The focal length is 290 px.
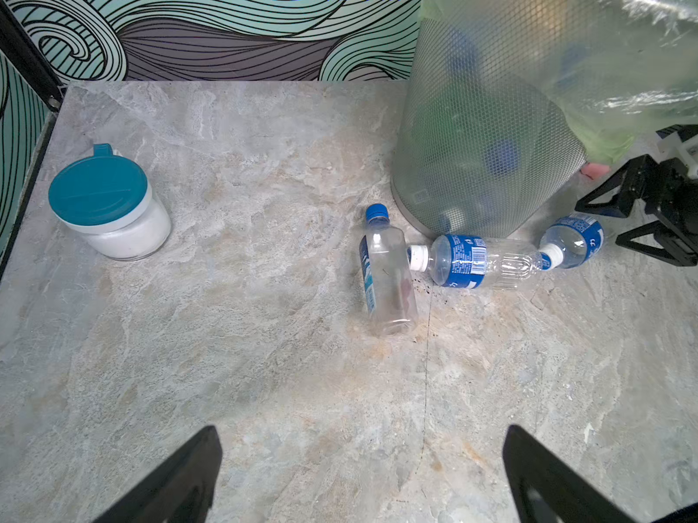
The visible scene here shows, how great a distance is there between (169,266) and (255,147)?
214 millimetres

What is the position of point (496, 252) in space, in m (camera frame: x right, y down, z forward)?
(0.178, -0.010, 0.346)

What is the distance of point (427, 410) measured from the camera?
1.030 ft

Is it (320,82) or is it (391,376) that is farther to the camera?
(320,82)

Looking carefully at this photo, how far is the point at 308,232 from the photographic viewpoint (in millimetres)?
408

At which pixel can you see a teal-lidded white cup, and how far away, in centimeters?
(108, 203), 30.6 centimeters

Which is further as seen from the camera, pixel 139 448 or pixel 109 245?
pixel 109 245

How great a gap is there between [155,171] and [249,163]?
0.418 ft

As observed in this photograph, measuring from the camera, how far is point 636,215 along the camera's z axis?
48.4 cm

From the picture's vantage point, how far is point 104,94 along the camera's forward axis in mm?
493

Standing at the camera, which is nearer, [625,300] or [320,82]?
[625,300]

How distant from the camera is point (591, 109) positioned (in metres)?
0.217

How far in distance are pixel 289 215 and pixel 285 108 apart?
218 mm

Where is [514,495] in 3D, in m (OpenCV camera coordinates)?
(0.049, 0.065, 0.083)

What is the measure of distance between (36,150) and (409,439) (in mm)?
667

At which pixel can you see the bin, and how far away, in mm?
(484, 136), 283 mm

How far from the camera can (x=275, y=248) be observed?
39.2 cm

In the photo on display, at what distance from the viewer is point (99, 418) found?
0.287m

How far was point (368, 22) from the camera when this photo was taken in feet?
1.767
